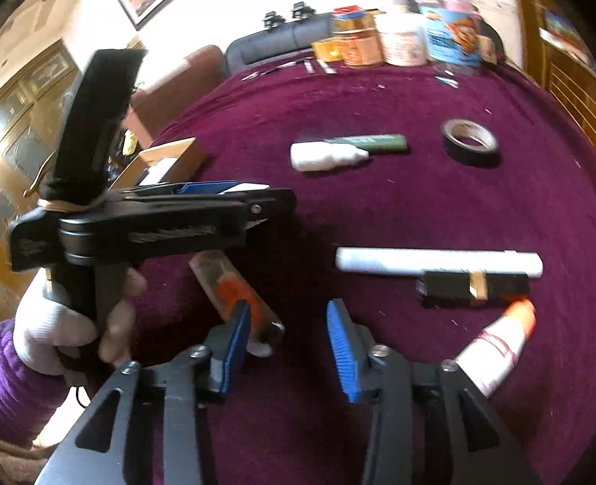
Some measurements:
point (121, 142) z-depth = 1424 mm
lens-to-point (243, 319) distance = 104 mm
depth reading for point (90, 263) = 67 mm
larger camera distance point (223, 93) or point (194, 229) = point (223, 93)
